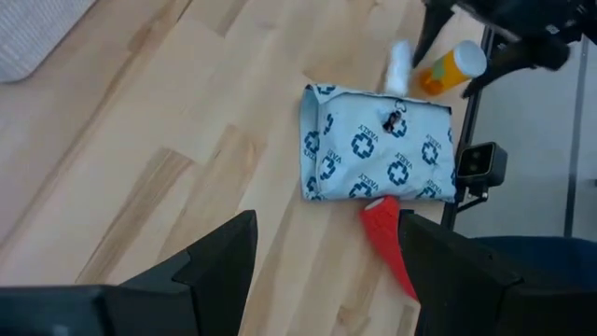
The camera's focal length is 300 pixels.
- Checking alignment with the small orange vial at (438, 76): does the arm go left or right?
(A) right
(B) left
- A
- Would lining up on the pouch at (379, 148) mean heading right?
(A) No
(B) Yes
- B
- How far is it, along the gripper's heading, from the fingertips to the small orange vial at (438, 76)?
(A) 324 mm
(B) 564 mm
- A
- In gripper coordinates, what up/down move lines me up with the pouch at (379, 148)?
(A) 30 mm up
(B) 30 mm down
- B
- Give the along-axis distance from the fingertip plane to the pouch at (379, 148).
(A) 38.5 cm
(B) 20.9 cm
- B
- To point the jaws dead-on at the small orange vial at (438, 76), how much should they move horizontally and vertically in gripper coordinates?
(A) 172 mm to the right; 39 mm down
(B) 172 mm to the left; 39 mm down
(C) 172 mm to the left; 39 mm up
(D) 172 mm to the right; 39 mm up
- D
